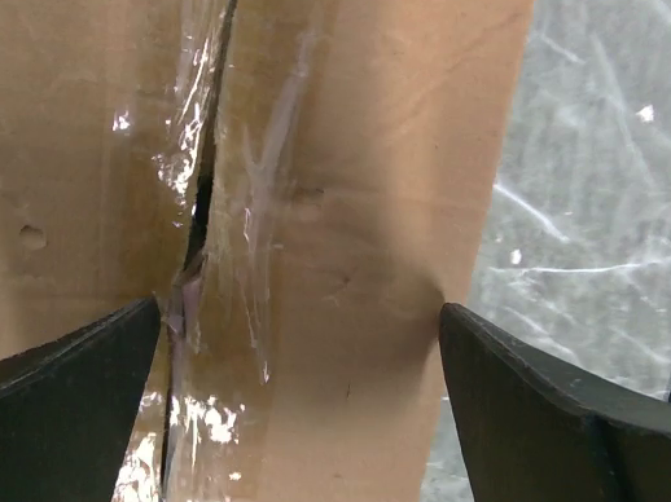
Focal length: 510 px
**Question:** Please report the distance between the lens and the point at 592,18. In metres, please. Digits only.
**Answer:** 0.263

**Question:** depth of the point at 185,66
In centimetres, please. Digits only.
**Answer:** 12.4

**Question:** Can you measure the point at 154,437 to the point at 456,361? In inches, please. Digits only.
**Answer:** 3.5

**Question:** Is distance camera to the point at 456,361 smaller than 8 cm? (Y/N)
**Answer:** N

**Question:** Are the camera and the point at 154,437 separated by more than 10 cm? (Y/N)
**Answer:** Y

